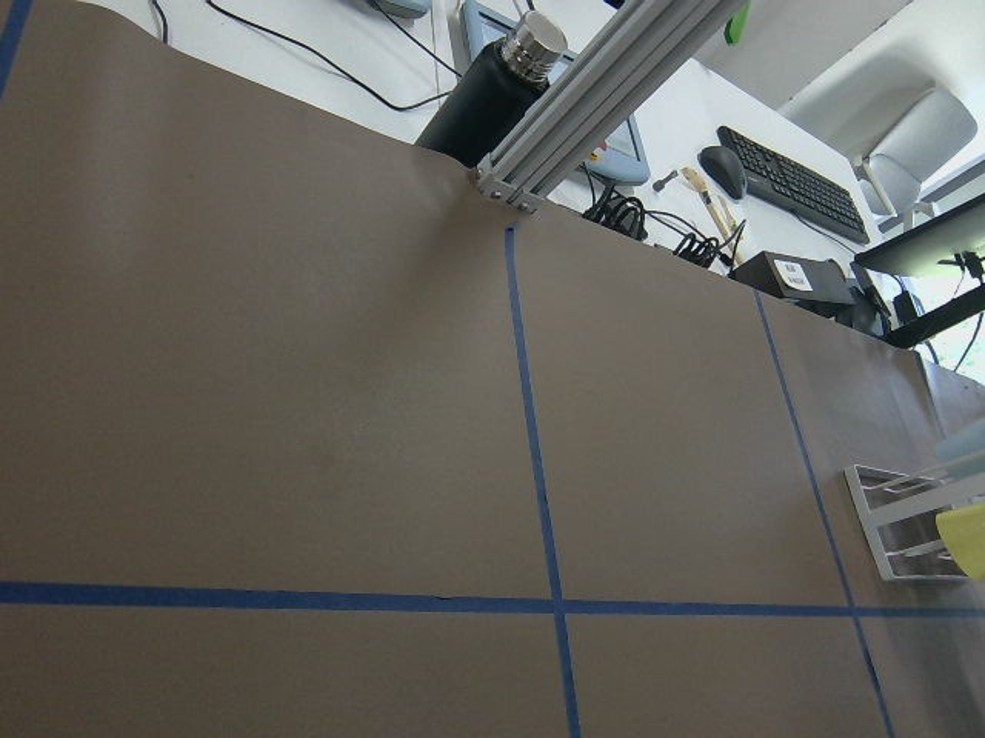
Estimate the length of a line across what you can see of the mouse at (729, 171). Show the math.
Actual size ~ 9.6 cm
Edge pixels: (706, 148), (745, 187)
Apparent size = sqrt((745 - 706)**2 + (187 - 148)**2) = 55 px
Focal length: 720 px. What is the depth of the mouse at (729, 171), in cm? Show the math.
Depth = focal length * actual size / apparent size = 720 * 9.6 / 55 = 125.7 cm
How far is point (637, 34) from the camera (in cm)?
52.8
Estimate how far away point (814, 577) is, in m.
0.717
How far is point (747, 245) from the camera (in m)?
1.196
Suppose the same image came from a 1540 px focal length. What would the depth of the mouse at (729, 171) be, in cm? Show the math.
Depth = focal length * actual size / apparent size = 1540 * 9.6 / 55 = 268.8 cm
